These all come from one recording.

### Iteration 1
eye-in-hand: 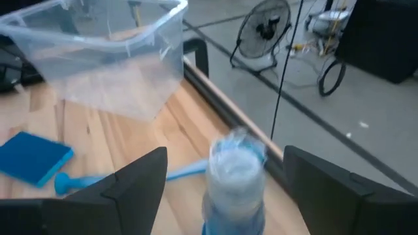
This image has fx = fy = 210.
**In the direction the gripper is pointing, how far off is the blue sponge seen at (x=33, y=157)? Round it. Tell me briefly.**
About 17 centimeters.

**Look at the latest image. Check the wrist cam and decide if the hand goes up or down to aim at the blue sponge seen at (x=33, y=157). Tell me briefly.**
Needs to go down.


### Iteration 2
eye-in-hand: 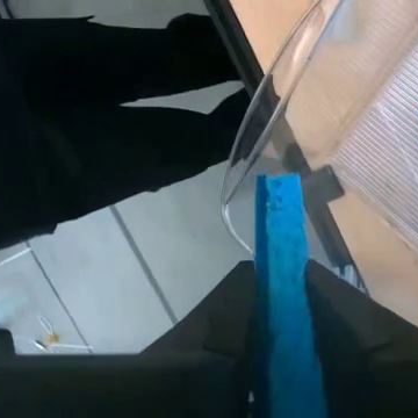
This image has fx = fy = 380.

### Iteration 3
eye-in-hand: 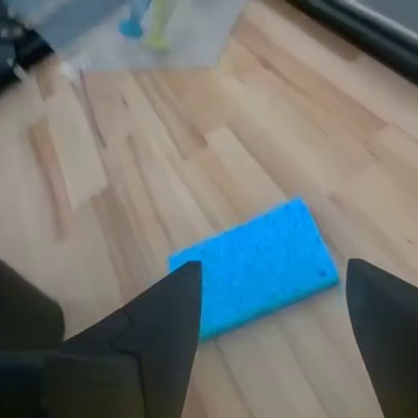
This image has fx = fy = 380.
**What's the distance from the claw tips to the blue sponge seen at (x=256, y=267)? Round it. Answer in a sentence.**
I'd put it at 13 centimeters.

